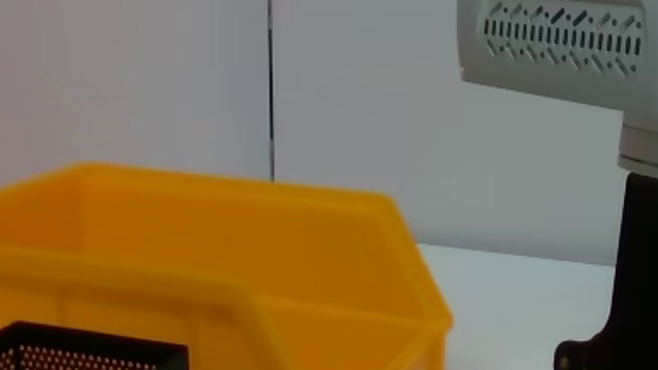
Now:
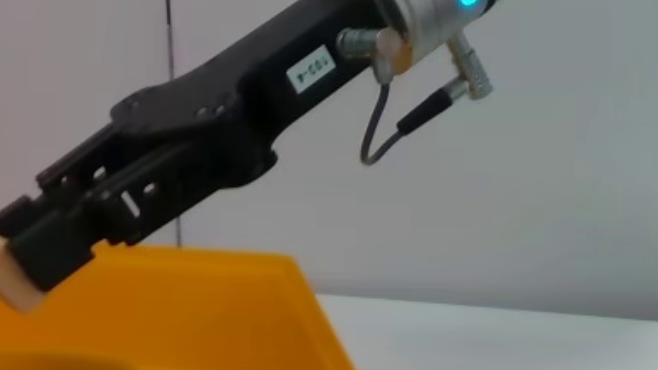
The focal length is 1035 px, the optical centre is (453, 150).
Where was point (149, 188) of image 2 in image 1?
moved
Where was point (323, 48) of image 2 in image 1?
moved
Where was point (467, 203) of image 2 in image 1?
[556, 157]
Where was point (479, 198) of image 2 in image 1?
[569, 153]
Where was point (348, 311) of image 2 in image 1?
[435, 258]
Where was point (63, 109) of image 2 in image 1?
[166, 53]
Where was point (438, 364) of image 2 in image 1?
[524, 312]
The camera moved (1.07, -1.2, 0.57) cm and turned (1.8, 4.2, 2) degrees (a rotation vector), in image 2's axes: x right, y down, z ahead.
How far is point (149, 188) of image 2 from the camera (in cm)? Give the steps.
In image 1: it moved, so can't triangulate
Depth by eye ≈ 38.2 cm
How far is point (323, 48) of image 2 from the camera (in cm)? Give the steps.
In image 1: it moved, so can't triangulate
Depth by eye ≈ 39.9 cm
